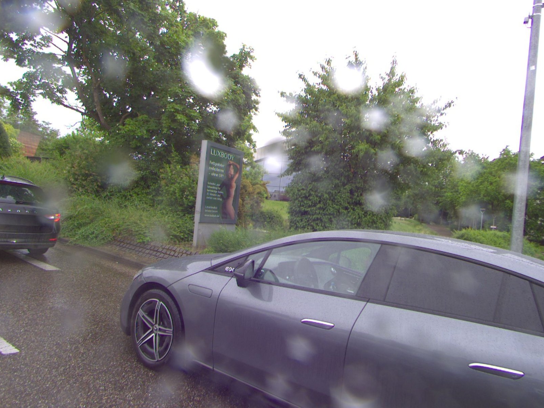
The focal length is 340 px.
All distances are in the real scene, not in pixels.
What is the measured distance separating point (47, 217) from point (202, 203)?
307 centimetres

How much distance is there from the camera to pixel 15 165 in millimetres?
19024

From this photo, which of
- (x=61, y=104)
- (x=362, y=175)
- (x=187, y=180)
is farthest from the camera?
(x=61, y=104)

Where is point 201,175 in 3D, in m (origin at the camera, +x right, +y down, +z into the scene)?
(-2.08, -0.81, 10.12)

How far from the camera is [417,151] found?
309 inches

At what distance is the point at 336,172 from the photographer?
7.34 metres

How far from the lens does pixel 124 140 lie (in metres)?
10.9

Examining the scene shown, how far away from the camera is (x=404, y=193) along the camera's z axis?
7.59 metres

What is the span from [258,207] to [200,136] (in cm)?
284

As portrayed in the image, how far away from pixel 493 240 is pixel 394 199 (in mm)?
24493

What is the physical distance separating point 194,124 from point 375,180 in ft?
18.7

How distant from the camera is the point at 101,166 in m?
12.2

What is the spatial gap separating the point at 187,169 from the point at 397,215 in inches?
262

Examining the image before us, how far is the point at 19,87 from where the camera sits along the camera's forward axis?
14.4 metres

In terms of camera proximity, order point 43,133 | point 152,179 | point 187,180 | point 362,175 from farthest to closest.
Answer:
point 43,133, point 152,179, point 187,180, point 362,175

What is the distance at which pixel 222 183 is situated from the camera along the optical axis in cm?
876

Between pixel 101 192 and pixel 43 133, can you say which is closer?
pixel 101 192

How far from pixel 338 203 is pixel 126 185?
7.05 metres

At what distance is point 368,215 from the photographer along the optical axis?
739 cm

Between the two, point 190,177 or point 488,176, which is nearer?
point 190,177

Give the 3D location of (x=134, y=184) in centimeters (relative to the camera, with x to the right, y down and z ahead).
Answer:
(-437, -58, 1096)

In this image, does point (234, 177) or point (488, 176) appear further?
point (488, 176)

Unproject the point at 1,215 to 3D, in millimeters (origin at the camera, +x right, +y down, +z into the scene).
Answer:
(-4507, 189, 5841)
